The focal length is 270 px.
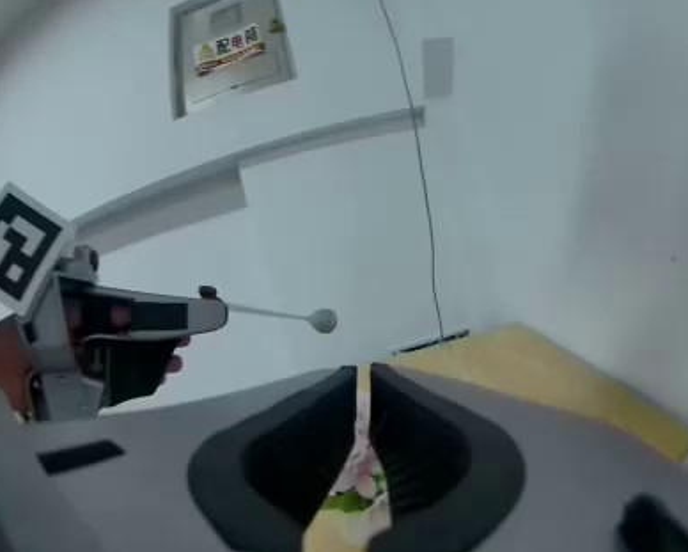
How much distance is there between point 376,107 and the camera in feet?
2.397

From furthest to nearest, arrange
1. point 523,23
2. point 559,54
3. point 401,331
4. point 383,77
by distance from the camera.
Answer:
point 401,331, point 383,77, point 523,23, point 559,54

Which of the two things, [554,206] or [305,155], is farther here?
[305,155]

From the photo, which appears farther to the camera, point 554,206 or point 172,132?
point 172,132

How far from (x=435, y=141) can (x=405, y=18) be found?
427 millimetres

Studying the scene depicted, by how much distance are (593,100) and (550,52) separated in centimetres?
12.9

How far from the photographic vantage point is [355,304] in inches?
35.95

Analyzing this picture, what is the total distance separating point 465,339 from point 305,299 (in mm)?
532

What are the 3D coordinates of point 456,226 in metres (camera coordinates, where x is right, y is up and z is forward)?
(0.378, 0.161, 0.840)

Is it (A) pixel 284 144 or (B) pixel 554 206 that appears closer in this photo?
(B) pixel 554 206

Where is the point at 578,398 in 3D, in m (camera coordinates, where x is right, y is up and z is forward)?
(0.452, -0.259, 0.406)

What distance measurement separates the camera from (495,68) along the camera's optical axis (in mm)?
462

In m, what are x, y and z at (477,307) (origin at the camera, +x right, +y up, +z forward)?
(0.460, -0.120, 0.869)

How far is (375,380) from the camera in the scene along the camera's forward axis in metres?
0.100

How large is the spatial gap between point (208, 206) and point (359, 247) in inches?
23.45

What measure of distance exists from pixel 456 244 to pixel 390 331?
37.5cm

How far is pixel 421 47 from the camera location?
59.0 cm

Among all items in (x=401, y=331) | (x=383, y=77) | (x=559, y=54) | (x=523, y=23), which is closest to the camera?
(x=559, y=54)

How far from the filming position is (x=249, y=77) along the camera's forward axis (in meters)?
0.774

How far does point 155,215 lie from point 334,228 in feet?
2.471

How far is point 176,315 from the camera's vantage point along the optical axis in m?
0.174

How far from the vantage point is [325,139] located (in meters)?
0.806

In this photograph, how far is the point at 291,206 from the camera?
85.4cm
